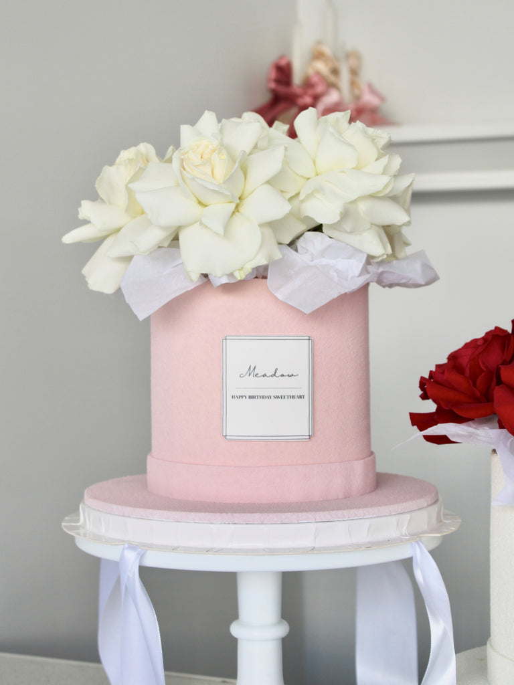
I'd like to know the width of the pink flower box cake at pixel [255, 301]. Use cm. Answer: Roughly 24.8 centimetres.
I'd like to know the width of the white label card. Use cm. Answer: Roughly 6.4 centimetres.
How long would the pink base rim at pixel [300, 512] be if I held it up to a ruler in cm? Answer: Looks like 24.9 centimetres.
For this image, determine the depth of the white flower cluster. Use cm. Answer: Close to 85.7 centimetres.
Between the white crinkled paper at pixel [283, 275] and the white label card at pixel [268, 388], what's the distance in cm? Answer: 8.1 centimetres or so.
